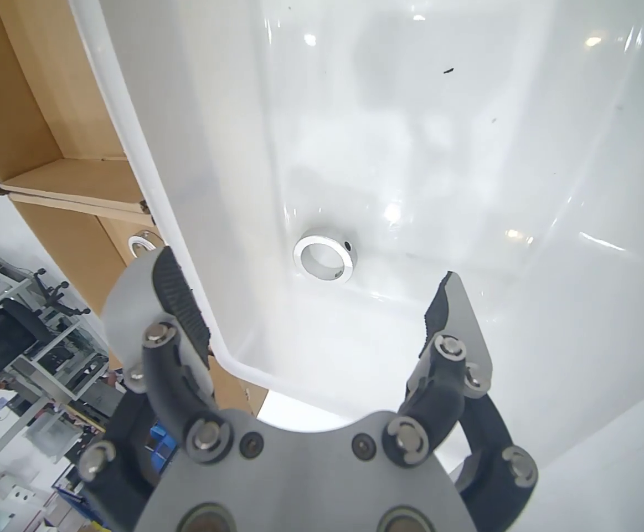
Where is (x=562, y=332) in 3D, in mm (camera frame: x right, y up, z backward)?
(174, -48, -191)

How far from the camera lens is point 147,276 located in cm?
8.8

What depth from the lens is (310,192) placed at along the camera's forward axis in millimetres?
186

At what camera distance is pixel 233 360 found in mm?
178

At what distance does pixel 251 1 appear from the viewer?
0.128m

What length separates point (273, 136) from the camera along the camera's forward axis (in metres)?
0.170

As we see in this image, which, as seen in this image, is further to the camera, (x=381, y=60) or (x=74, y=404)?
(x=74, y=404)

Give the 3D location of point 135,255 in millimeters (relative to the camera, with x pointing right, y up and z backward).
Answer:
(-221, 12, -298)

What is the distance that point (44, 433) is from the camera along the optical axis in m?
2.803

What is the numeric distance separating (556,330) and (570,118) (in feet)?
0.481

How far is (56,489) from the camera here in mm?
3280

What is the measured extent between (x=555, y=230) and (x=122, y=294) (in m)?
0.215

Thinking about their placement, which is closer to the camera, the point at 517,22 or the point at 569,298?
the point at 517,22

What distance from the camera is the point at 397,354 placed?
0.255 m

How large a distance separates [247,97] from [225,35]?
0.110ft

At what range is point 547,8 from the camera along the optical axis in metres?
0.098

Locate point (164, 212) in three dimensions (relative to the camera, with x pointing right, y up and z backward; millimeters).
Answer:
(-71, 24, -114)

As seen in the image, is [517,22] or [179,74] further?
[179,74]

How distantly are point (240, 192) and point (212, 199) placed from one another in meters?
0.022

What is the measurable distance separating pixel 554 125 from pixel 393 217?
9.2cm

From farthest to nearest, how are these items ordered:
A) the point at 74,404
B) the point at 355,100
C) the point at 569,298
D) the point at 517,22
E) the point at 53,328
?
the point at 74,404
the point at 53,328
the point at 569,298
the point at 355,100
the point at 517,22

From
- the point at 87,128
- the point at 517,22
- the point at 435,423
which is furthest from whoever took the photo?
the point at 87,128

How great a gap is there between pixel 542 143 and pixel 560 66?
34 millimetres
